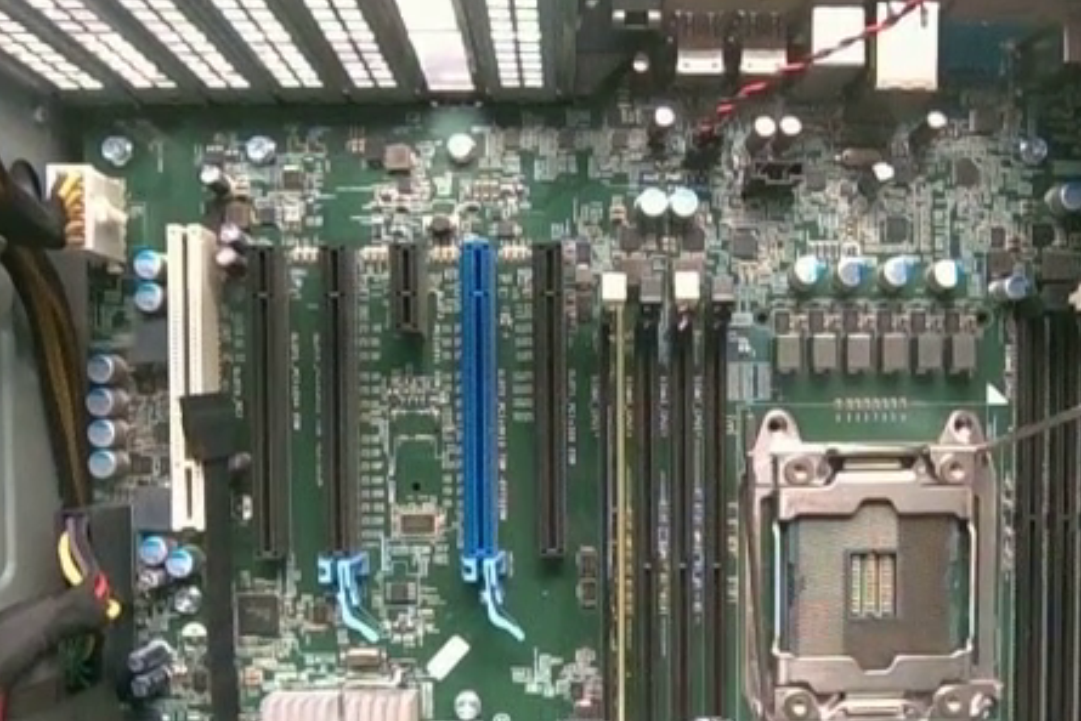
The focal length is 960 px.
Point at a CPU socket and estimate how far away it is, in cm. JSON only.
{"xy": [873, 552], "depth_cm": 28.4}
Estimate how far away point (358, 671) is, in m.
0.284
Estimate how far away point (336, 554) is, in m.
0.273
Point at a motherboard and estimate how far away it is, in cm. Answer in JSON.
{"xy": [883, 285], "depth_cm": 28.2}
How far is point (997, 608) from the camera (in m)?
0.288
